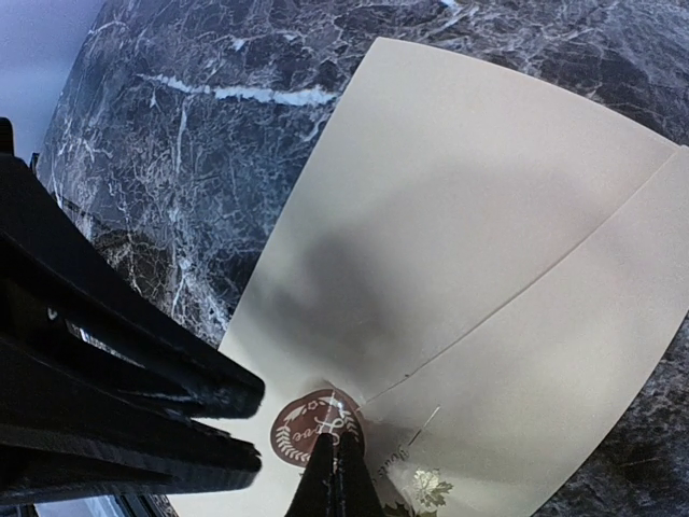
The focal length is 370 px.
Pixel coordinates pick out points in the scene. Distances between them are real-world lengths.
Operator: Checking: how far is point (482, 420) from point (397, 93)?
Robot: 9.0 cm
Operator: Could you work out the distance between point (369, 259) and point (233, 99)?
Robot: 9.3 cm
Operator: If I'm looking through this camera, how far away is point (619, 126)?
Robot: 6.5 cm
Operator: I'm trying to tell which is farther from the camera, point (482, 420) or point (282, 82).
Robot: Point (282, 82)
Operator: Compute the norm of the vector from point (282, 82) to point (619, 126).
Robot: 11.0 cm
